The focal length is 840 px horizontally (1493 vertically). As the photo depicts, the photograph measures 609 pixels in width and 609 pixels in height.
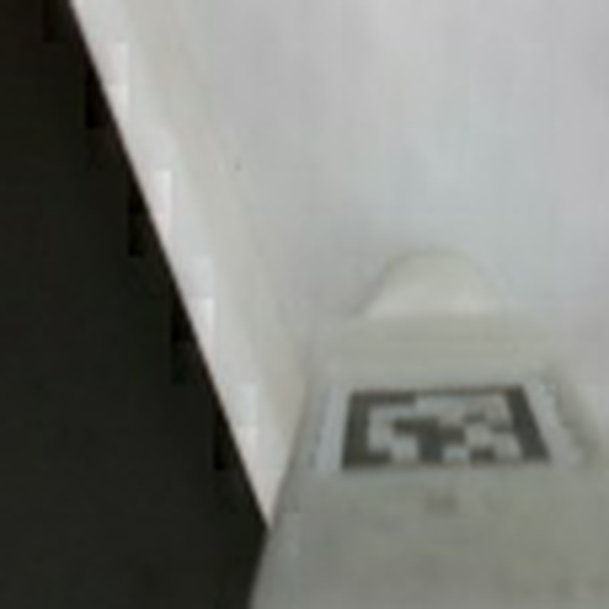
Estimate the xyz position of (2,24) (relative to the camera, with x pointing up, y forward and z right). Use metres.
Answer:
(0.029, 0.166, -0.056)

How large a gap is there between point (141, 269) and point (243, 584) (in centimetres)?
3.9

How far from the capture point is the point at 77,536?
171mm

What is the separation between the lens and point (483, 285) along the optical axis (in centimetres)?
15.3

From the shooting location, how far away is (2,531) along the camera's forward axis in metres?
0.174

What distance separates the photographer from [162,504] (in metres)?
0.168

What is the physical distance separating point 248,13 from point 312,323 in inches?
1.34

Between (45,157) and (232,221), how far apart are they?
41 mm

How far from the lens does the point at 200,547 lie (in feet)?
0.549

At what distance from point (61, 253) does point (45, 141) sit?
1.2 centimetres

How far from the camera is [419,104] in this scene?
15.4cm

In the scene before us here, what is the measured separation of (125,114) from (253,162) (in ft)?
0.105

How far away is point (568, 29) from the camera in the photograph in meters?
0.149

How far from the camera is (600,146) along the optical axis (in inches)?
5.87

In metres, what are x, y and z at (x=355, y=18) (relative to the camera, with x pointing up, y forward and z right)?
(0.029, 0.155, 0.009)

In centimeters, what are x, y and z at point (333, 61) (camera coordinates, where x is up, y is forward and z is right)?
(2.5, 15.6, 0.5)

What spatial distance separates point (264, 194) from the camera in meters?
0.160

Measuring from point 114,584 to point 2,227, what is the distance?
0.145ft
